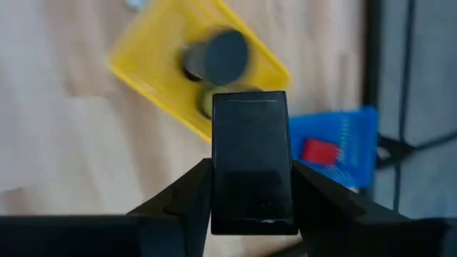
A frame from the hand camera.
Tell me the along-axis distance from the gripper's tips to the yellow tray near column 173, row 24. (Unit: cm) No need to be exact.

18 cm

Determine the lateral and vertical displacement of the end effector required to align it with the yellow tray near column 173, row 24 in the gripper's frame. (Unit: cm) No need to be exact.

left 7 cm; up 7 cm

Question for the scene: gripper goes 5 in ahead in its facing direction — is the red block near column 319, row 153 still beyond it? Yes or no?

yes

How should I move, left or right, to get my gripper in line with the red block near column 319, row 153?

right

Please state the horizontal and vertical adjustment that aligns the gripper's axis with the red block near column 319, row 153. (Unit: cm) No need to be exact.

right 12 cm; down 10 cm

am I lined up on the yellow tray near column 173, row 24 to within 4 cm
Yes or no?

no

